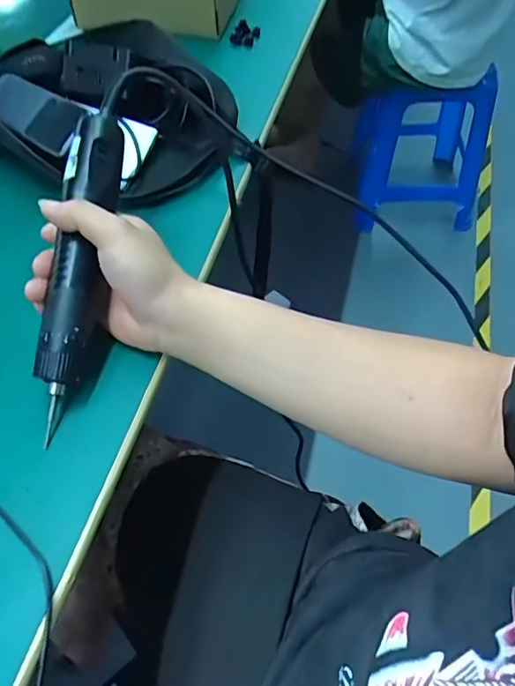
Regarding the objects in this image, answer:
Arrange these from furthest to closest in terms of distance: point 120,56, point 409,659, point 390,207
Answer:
point 390,207
point 120,56
point 409,659

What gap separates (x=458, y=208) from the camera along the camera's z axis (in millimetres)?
1433

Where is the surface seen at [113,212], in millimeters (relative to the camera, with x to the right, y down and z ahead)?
(-101, -91, 365)

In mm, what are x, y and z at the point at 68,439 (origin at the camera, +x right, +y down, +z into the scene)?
(-132, 67, 363)

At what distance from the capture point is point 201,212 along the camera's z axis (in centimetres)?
50.3

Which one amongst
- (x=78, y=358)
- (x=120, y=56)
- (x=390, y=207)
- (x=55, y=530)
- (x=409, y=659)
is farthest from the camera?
(x=390, y=207)

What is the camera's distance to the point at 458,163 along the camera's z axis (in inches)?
68.59

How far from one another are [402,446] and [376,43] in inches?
48.50

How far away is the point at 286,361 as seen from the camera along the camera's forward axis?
0.37 m

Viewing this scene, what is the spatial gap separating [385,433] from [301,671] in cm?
16.8

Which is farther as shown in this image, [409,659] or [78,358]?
[78,358]

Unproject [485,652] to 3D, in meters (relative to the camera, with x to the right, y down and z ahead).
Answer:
(0.109, 0.149, 0.251)

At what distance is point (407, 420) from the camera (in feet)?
1.22

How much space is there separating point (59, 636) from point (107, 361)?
69.2 cm

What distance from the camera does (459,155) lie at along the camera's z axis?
1.68 meters

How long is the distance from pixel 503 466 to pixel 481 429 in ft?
0.11

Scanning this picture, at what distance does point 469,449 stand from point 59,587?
0.922 ft

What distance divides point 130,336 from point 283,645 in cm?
25.3

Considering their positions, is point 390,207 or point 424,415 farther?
point 390,207

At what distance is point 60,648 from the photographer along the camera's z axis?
851 mm

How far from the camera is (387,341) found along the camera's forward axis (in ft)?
1.27

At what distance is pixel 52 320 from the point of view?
358 millimetres
